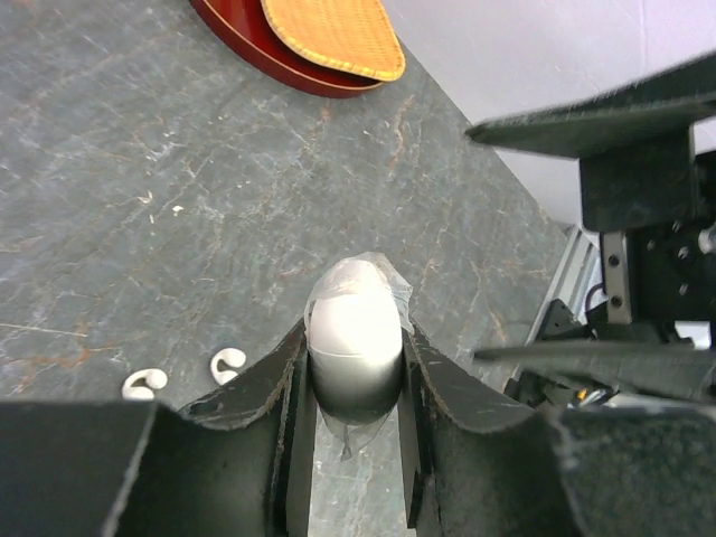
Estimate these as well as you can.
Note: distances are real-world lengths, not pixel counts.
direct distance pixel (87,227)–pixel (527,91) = 61.9 centimeters
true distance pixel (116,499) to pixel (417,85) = 69.9 centimeters
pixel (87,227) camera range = 31.4 centimeters
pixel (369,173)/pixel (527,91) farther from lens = pixel (527,91)
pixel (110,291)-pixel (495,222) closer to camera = pixel (110,291)
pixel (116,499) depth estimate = 3.1 centimeters
